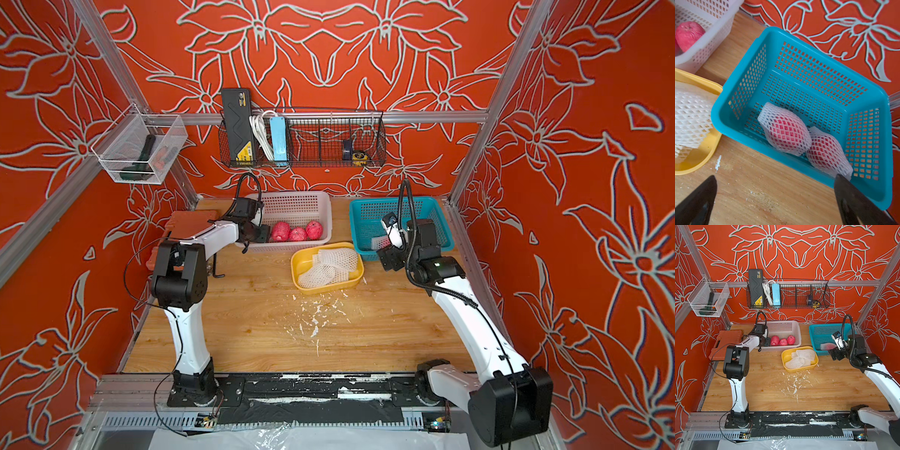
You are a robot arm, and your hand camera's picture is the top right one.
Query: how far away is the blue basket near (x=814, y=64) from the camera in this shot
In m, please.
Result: Approx. 0.334 m
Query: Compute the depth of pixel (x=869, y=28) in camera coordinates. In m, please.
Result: Approx. 0.371 m
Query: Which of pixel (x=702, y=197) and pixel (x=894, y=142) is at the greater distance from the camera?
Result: Pixel (x=894, y=142)
